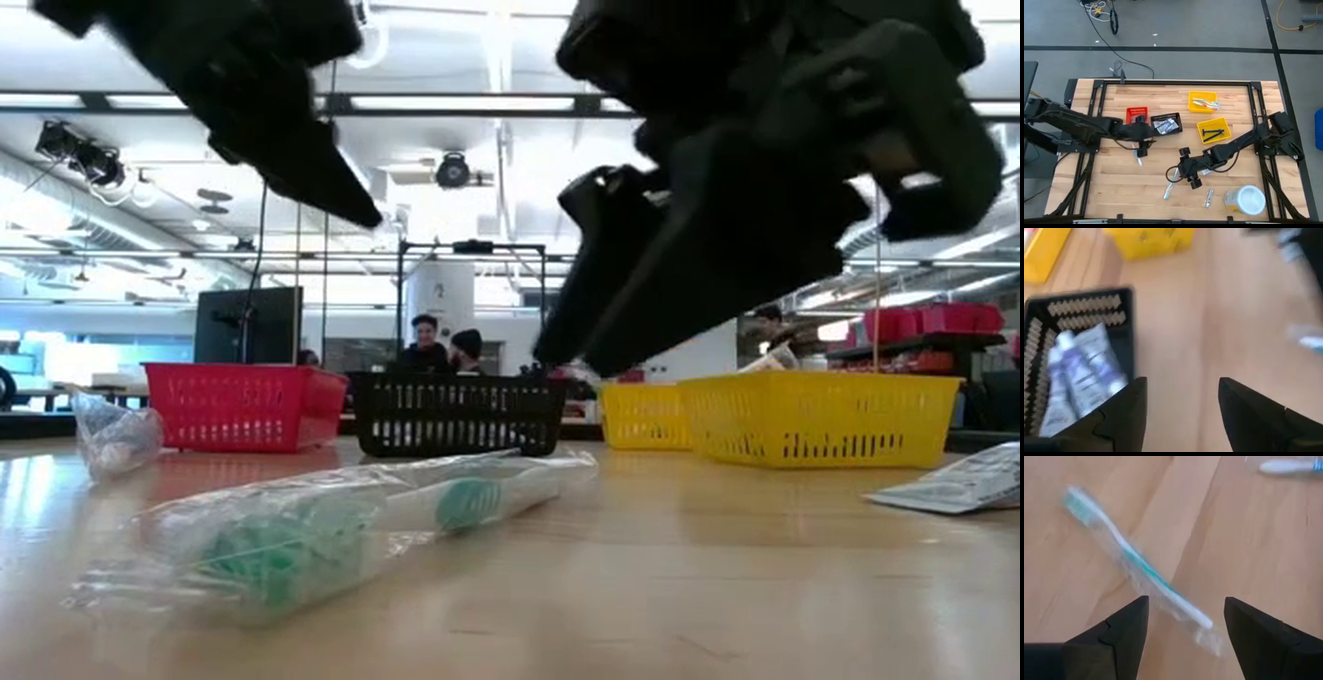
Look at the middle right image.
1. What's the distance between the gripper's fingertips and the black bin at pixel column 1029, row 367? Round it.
My estimate: 19 centimetres.
